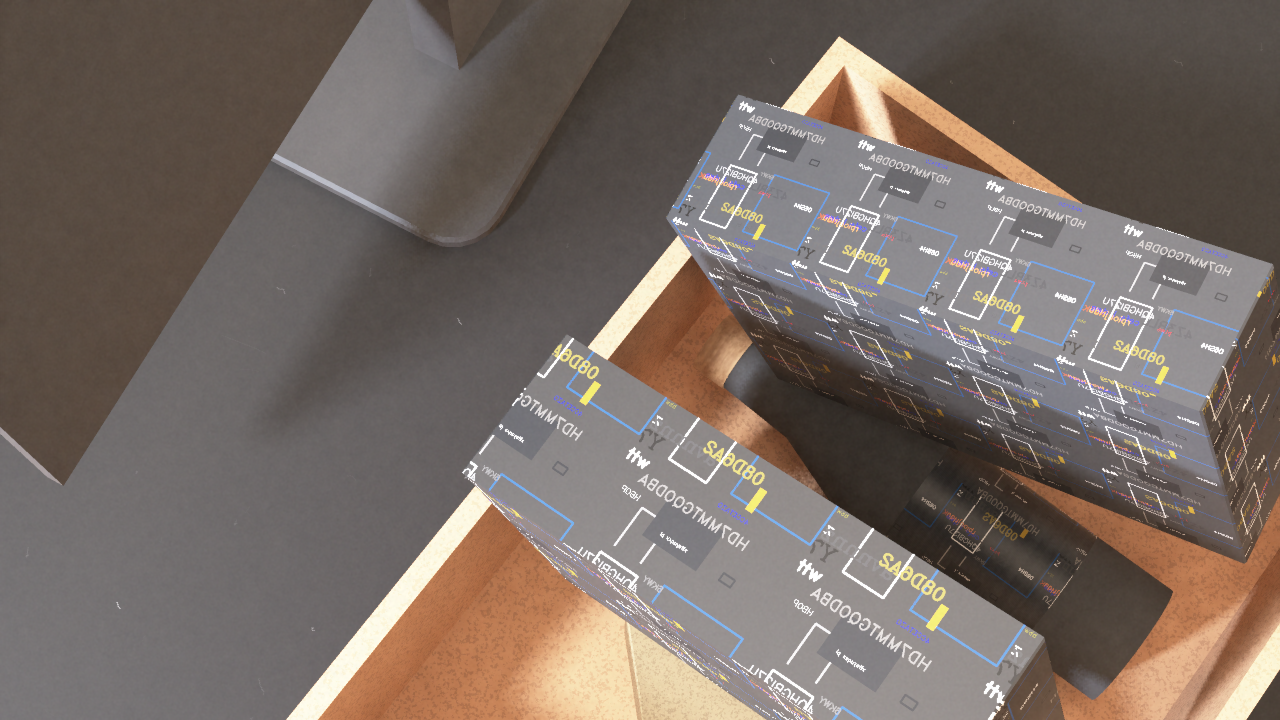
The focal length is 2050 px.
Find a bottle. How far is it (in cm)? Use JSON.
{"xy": [958, 518], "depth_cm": 88.9}
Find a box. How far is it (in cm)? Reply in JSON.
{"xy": [999, 319], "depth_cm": 72.6}
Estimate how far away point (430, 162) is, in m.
0.99
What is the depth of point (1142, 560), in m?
0.94
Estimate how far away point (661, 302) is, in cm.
87.0
